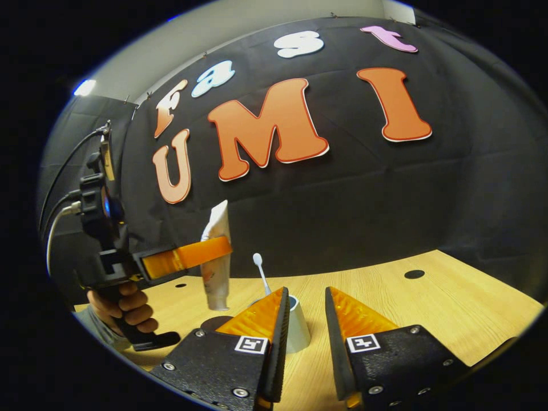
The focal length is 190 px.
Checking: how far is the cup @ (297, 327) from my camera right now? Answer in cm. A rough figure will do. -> 20
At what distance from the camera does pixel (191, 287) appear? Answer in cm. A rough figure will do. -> 64
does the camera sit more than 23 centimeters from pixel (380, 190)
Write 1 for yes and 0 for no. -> 1
